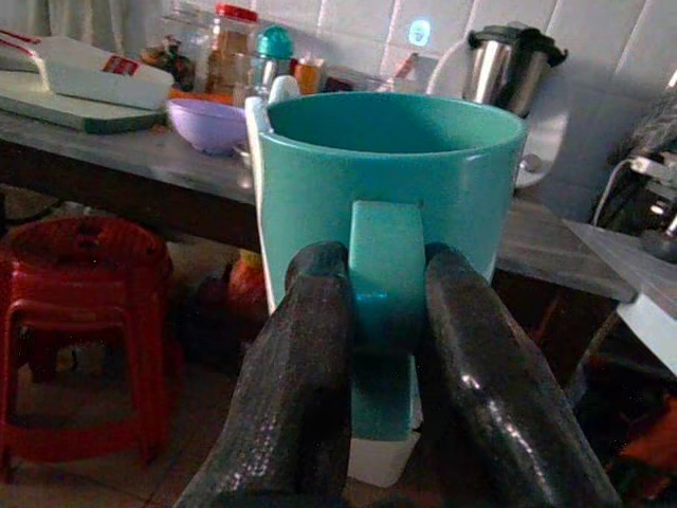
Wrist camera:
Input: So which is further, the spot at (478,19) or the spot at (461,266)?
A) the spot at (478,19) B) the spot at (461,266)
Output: A
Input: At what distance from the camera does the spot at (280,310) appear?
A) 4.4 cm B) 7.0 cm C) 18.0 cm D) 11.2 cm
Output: B
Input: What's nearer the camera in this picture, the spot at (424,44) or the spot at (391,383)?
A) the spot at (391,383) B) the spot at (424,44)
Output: A
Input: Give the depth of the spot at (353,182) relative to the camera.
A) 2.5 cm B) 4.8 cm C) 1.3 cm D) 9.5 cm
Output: D
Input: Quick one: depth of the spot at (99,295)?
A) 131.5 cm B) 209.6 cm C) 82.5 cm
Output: C
